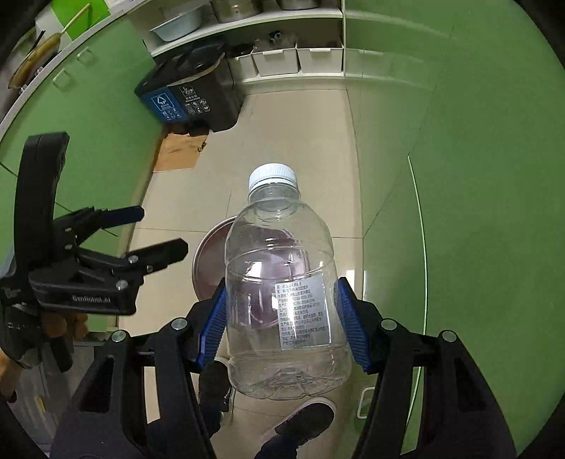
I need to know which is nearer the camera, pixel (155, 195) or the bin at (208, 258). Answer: the bin at (208, 258)
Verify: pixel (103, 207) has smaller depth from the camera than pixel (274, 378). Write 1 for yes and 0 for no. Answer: 0
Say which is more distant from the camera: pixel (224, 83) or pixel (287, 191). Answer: pixel (224, 83)
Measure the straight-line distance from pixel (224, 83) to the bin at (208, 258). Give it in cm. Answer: about 73.2 centimetres
